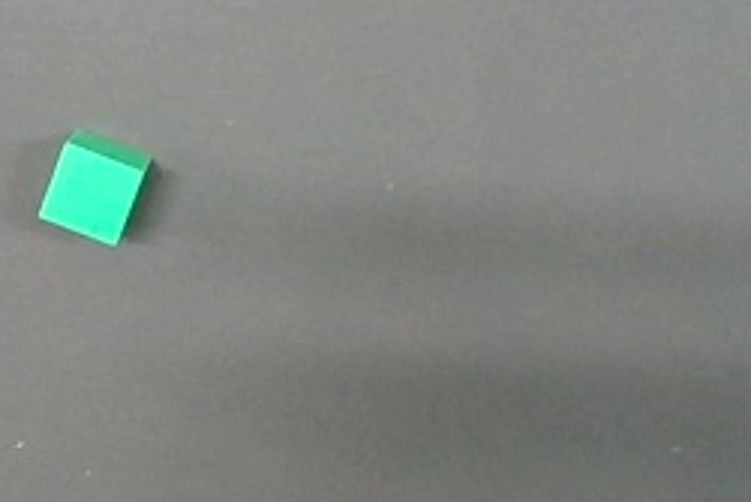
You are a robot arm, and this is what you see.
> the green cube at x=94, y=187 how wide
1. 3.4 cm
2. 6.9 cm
1
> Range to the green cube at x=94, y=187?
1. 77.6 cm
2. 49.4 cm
2
